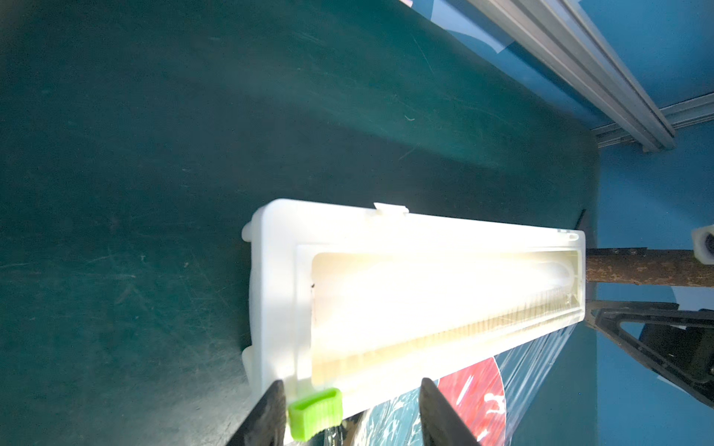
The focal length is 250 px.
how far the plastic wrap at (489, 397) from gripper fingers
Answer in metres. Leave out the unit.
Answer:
0.254
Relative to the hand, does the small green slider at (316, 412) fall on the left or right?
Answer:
left
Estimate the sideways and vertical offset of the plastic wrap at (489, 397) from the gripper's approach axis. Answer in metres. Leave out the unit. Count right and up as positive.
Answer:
(0.148, -0.179)
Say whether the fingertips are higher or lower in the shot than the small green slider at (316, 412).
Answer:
higher
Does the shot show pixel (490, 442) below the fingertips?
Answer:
yes
